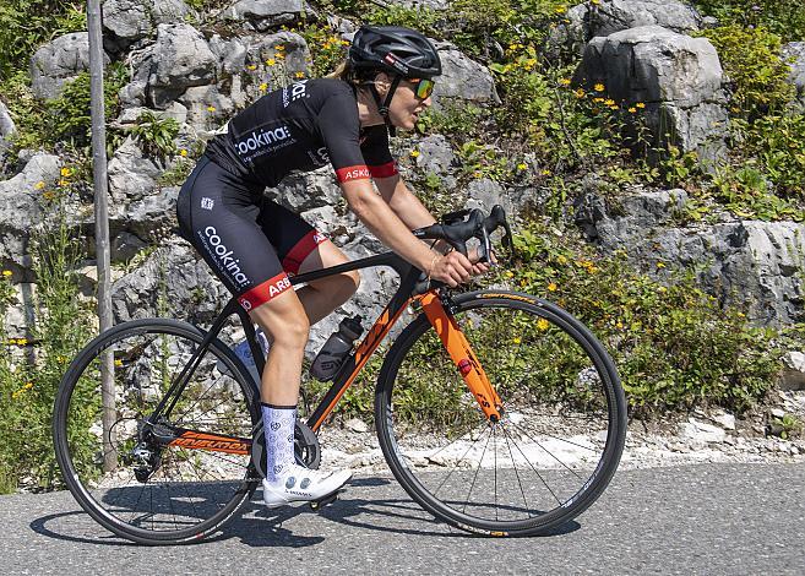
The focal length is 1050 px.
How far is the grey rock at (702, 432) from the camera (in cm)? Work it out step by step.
Endpoints: (679, 425), (725, 439)
Real size ≈ 27.4 cm
Size in the image = √((725 − 679)² + (439 − 425)²) = 48 px
Depth = focal length × real size / size in the image = 1050 × 27.4 / 48 = 599.4 cm
